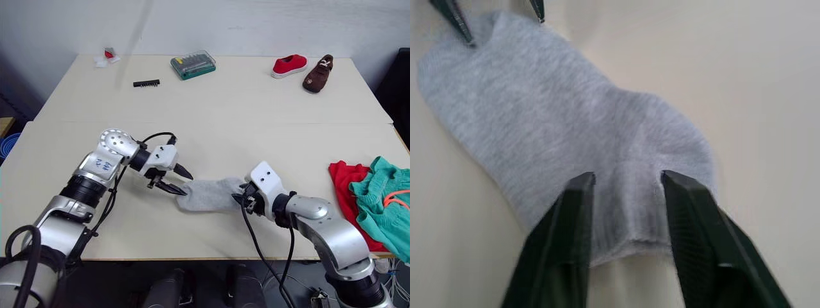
Input: Give the depth of the sock there at pixel <569, 134> relative to the camera. (in cm) Answer in JSON.
Output: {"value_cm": 12.9}
Input: Tell me the depth offset from the surface at <693, 222> to the surface at <516, 139>. (in cm) Answer in JSON.
Output: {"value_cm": 6.9}
Input: Which is nearer in depth, the surface at <520, 212> or the surface at <508, 105>? Answer in JSON.
Output: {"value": "surface at <520, 212>"}
Input: Let me know how far beyond the surface at <631, 249> the surface at <490, 157> sits along the viewing direction. (in cm) Answer in JSON.
Output: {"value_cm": 4.2}
Input: need distance the sock there at pixel <569, 134> to the surface at <508, 105>
(in cm) Answer in JSON.
Output: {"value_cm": 4.5}
Input: Estimate, in the real 3D scene, the distance from the surface at <476, 121> to the surface at <516, 139>. (in cm) Answer in JSON.
Output: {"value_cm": 3.0}
Input: Find the depth of the surface at <476, 121>. (in cm) Answer in JSON.
Output: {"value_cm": 14.4}
